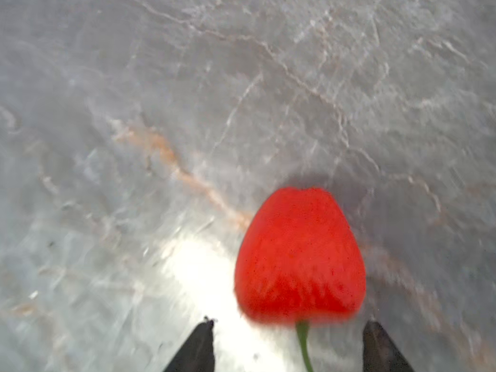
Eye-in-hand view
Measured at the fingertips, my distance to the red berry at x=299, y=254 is 0.03 meters.
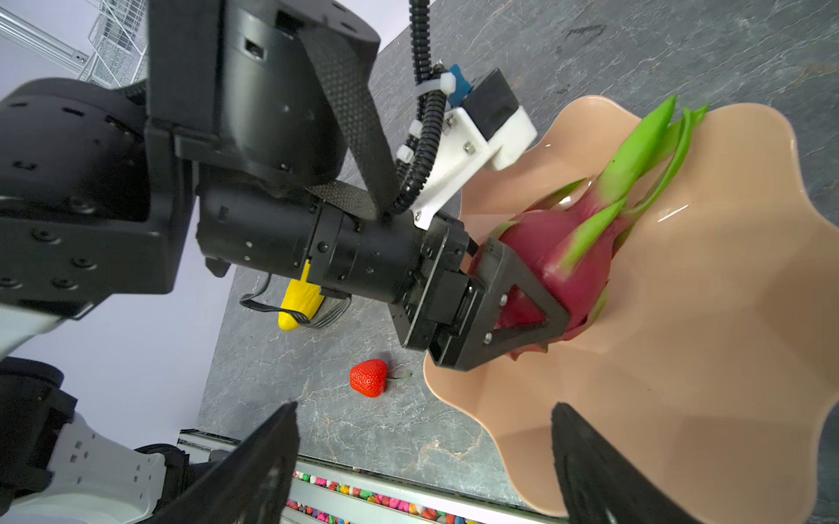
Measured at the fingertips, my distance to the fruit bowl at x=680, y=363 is 0.18 meters.
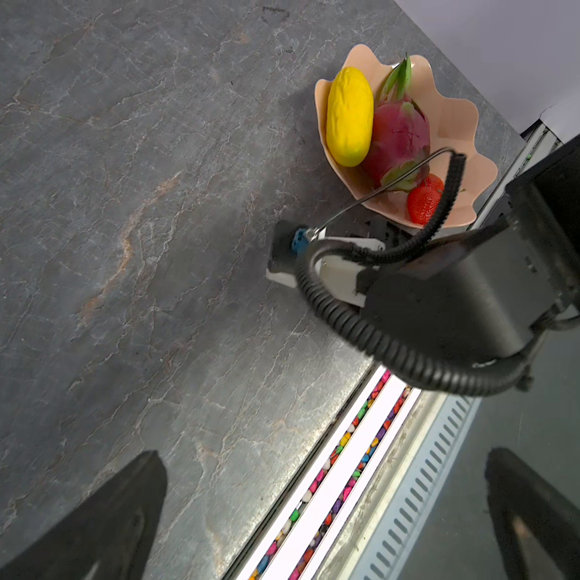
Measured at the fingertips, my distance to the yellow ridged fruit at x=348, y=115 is 0.33 meters.
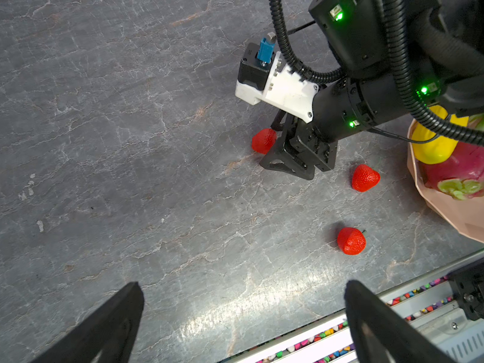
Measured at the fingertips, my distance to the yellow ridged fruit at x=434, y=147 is 0.35 meters.
